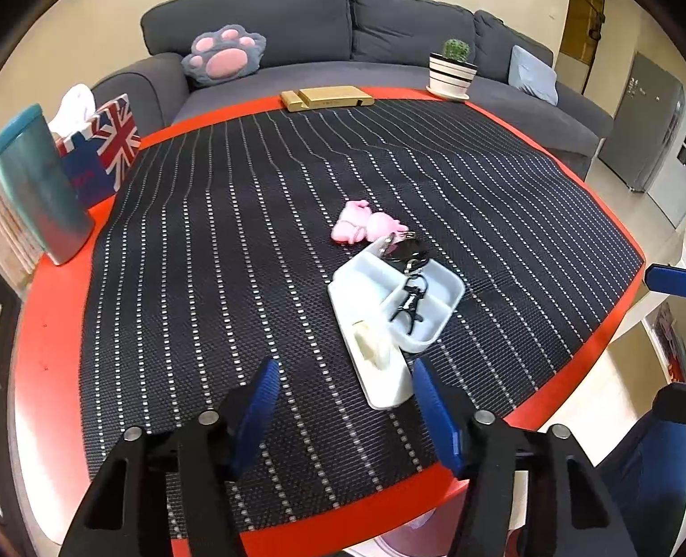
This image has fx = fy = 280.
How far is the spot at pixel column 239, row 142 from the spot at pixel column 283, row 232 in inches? 6.7
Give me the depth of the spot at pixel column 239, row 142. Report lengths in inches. 10.6
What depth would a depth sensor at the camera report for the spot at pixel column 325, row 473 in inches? 3.8
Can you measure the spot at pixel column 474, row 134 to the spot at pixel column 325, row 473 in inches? 16.4
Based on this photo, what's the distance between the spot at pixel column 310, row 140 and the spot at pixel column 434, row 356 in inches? 9.7
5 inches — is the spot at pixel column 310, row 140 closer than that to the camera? no
